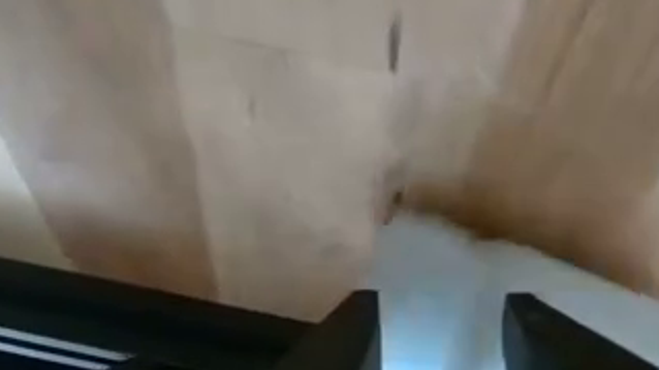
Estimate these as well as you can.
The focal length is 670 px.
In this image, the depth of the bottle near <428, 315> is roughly 130 mm.
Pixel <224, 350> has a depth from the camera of 194 mm.
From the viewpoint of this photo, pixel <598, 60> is 105 mm away.
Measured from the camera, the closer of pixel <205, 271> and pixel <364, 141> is pixel <364, 141>.
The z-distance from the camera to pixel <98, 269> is 200 mm.
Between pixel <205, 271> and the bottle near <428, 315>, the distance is 78 mm.
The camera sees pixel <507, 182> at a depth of 132 mm.
